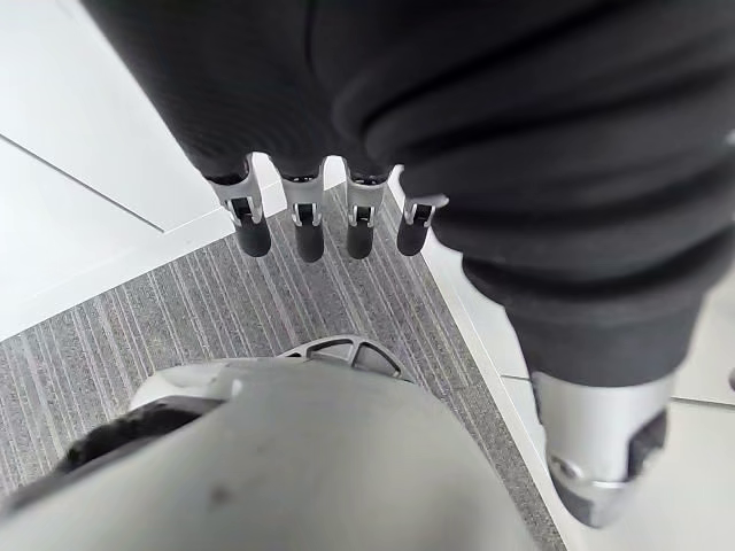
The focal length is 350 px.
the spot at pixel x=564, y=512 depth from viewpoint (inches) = 22
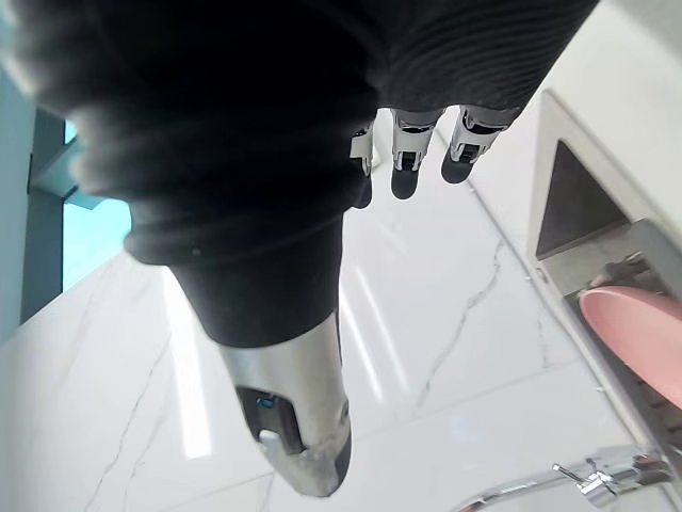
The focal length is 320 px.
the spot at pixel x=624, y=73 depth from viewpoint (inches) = 7
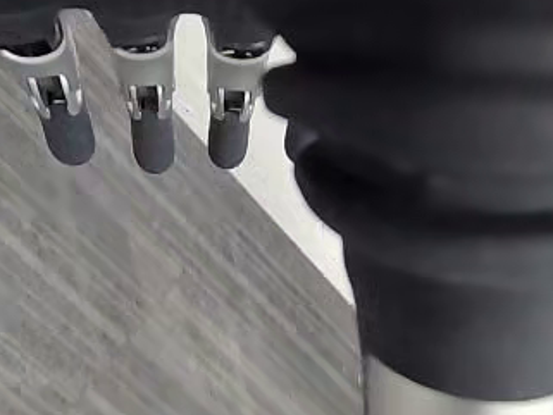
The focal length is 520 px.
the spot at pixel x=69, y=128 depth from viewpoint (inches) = 7
